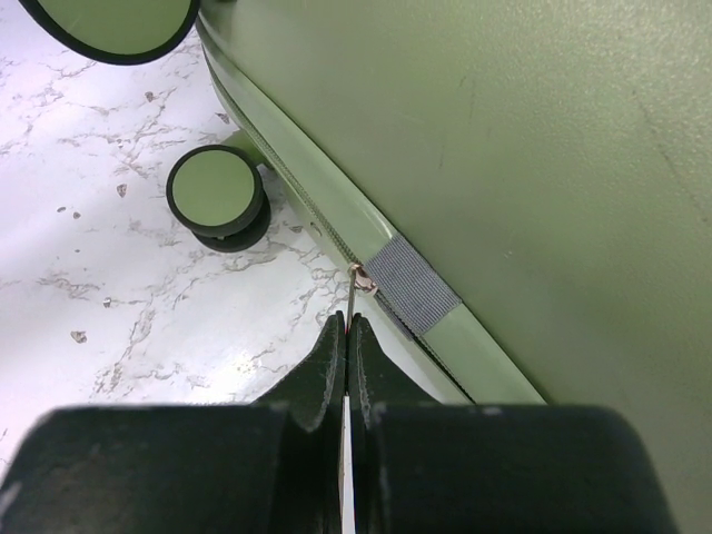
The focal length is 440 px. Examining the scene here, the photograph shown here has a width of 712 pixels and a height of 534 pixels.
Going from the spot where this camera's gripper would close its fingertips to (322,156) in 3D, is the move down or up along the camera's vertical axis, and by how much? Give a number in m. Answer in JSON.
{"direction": "up", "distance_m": 0.059}

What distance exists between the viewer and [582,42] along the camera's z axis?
0.073 m

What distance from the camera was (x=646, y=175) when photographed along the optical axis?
0.074 m

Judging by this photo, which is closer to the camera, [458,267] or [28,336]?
[458,267]

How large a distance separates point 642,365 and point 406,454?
3.20 inches

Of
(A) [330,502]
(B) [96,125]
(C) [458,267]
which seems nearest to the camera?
(A) [330,502]

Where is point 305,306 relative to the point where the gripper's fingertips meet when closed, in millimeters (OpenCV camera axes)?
(-29, 4, 128)

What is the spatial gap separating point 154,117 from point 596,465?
366 millimetres

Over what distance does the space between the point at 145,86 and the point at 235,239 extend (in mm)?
166

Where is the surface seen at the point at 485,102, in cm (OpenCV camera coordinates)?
(2.7, -3.4, 9.0)

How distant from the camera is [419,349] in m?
0.151

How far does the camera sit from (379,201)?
140mm

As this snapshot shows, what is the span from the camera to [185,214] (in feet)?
0.793

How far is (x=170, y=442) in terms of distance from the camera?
33mm

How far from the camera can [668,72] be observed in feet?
0.220

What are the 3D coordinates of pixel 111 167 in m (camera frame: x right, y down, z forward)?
(-0.174, -0.073, 0.310)

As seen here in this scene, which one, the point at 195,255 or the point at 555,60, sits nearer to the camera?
the point at 555,60

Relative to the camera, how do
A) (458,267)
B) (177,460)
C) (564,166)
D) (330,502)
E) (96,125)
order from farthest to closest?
(96,125), (458,267), (564,166), (330,502), (177,460)

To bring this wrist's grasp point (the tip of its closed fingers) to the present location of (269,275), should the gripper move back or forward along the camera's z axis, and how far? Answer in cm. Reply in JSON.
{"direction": "forward", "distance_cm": 13.5}

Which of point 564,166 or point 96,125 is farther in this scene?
point 96,125

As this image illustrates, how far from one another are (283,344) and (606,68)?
22.8 centimetres

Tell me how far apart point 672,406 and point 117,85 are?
395 millimetres

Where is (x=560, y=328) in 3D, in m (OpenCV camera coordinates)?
(0.049, 0.015, 0.104)

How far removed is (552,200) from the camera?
8.9cm

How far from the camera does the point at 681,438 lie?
91 millimetres

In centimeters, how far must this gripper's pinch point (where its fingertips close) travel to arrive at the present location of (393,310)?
1.7

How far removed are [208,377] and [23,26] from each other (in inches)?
13.43
